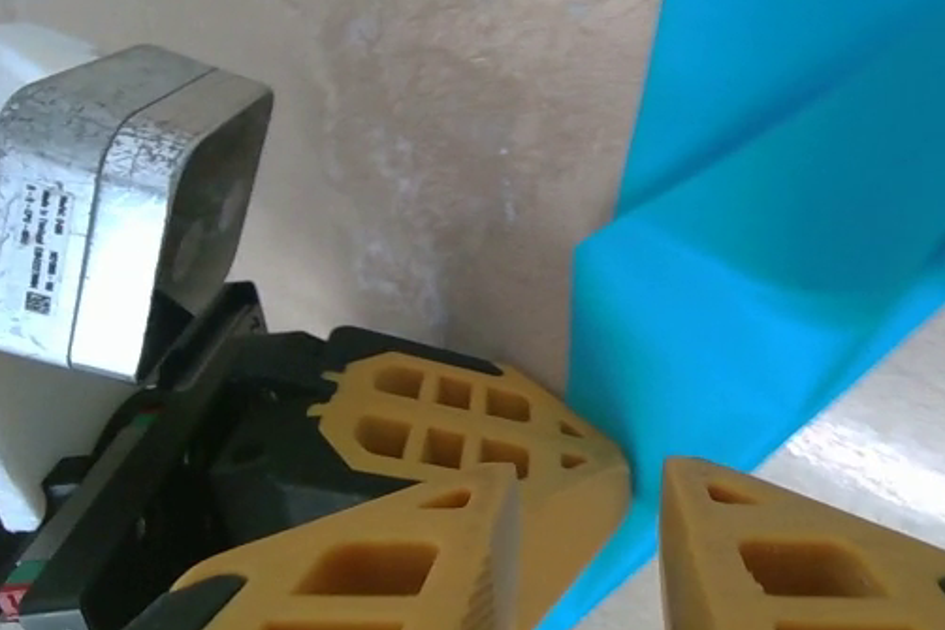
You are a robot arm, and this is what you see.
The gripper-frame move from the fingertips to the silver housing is 7 cm to the left, 3 cm up and 2 cm forward.
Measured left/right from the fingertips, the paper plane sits 4 cm to the right.
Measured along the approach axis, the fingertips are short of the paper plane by 3 cm.
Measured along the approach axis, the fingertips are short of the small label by 2 cm.
